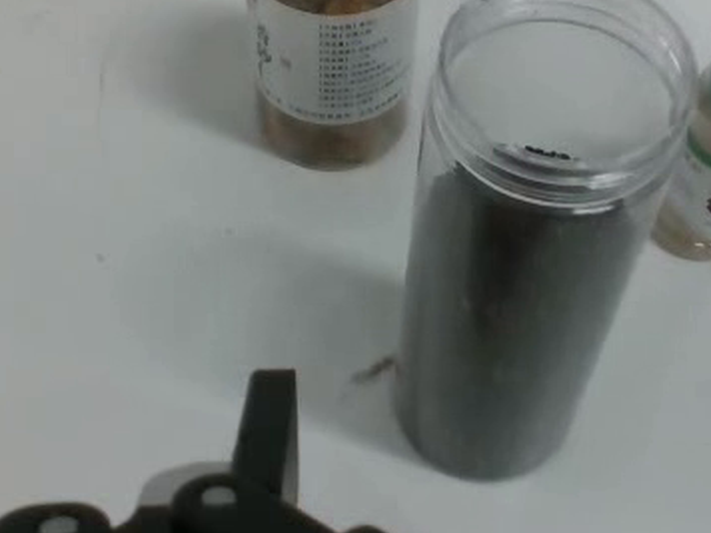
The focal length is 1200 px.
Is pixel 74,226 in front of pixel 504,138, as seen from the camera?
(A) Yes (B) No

(B) No

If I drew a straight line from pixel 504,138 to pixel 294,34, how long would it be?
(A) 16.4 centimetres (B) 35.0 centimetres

(A) 16.4 centimetres

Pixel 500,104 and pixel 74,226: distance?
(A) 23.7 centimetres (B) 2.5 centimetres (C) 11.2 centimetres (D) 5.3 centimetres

(A) 23.7 centimetres

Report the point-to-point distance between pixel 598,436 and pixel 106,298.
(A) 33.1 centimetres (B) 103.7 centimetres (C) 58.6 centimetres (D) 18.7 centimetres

(D) 18.7 centimetres

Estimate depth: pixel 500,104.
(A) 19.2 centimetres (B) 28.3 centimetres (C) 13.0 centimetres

(B) 28.3 centimetres

